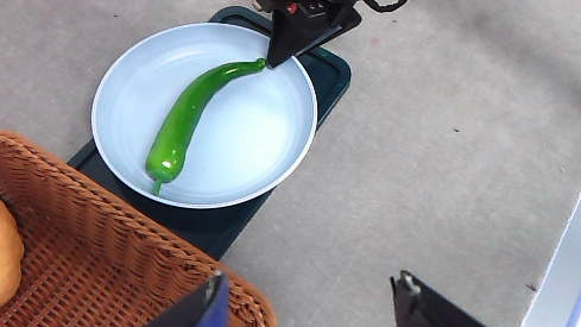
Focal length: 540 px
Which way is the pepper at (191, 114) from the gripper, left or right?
left
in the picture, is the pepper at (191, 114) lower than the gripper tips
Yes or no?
no
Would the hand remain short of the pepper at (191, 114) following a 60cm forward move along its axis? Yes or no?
no
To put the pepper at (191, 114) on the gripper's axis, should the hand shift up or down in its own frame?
down
